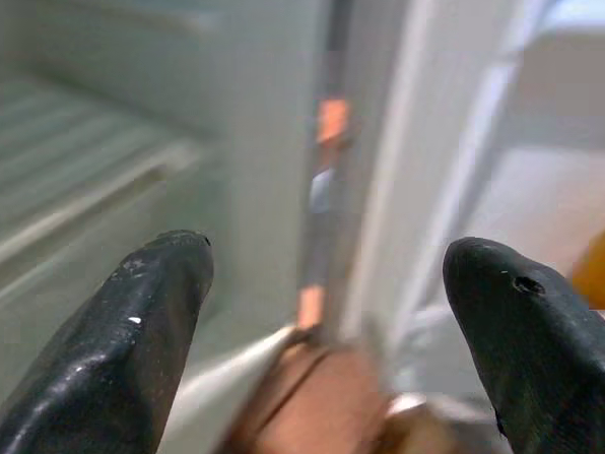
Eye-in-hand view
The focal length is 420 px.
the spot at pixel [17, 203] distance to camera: 0.253 metres
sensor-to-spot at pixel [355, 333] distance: 0.484 metres
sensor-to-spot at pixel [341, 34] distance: 0.287 metres
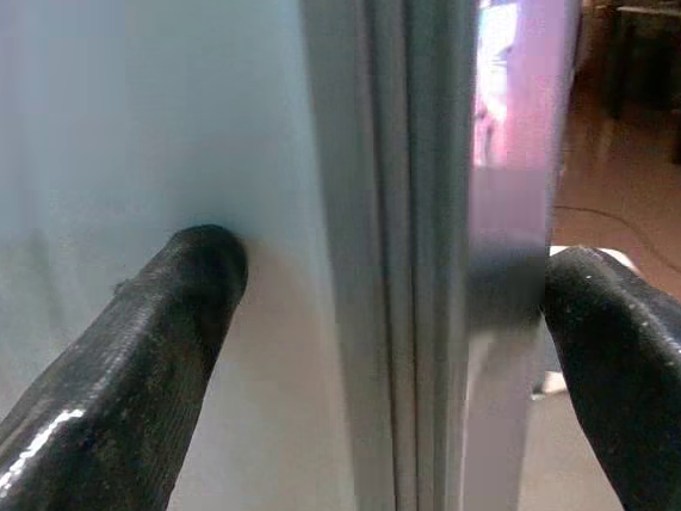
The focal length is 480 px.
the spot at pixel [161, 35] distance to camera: 0.083 metres
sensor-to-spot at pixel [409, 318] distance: 0.093 metres
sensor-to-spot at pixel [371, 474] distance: 0.119 metres
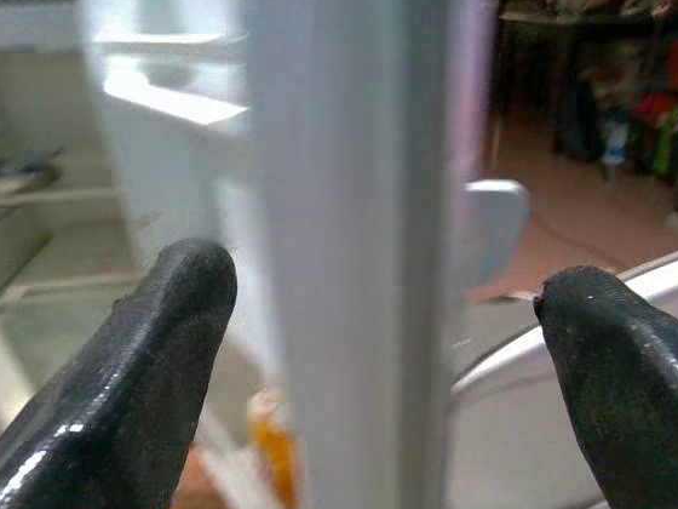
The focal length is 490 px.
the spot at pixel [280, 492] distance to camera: 0.556 metres
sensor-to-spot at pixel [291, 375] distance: 0.305 metres
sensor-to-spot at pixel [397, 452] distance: 0.336 metres
